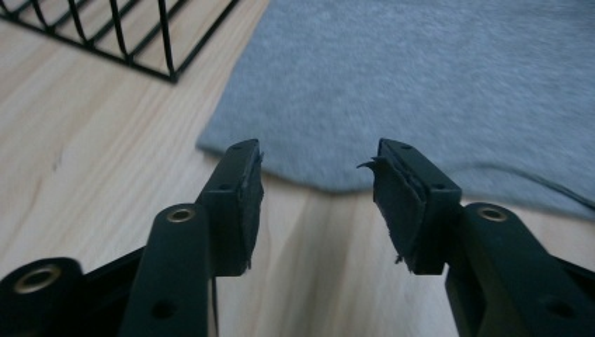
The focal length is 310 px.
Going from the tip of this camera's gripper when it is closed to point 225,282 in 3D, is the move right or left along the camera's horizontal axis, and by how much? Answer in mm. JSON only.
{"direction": "left", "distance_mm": 40}

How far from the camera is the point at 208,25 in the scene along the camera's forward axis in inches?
7.62

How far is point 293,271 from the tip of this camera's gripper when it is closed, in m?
0.046

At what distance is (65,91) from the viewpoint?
173 millimetres

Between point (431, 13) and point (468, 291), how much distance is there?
0.185 m

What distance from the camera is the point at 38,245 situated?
0.135m

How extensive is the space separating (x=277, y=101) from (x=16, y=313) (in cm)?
13.6

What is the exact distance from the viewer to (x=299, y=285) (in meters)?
0.126

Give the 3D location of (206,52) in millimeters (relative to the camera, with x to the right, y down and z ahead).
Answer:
(-55, -70, 184)

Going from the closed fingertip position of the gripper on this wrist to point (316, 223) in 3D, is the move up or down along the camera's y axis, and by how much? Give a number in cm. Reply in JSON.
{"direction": "down", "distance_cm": 2.3}

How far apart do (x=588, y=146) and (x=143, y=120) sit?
0.757 feet

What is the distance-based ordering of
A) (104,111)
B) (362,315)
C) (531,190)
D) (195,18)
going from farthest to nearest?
1. (195,18)
2. (104,111)
3. (531,190)
4. (362,315)

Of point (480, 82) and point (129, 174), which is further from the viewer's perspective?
point (480, 82)

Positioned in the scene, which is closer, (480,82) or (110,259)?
(110,259)

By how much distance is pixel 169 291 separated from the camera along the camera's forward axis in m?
0.051

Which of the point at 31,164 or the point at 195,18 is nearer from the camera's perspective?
the point at 31,164

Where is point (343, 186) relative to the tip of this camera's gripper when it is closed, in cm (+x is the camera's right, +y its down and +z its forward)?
(1.2, 0.6, 3.3)

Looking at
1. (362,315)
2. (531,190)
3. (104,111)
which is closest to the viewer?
(362,315)

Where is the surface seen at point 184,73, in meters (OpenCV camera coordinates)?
(-0.066, -0.055, 0.177)

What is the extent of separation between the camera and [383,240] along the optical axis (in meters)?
0.134

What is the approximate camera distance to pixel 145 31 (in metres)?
0.192

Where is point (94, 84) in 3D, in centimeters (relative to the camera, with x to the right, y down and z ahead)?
(-11.7, -4.8, 17.5)

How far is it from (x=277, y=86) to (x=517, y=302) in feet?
0.484

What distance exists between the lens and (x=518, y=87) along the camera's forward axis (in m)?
0.169

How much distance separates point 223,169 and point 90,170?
0.345ft

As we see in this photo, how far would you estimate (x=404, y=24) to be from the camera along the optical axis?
190mm

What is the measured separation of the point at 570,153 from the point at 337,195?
4.75 inches
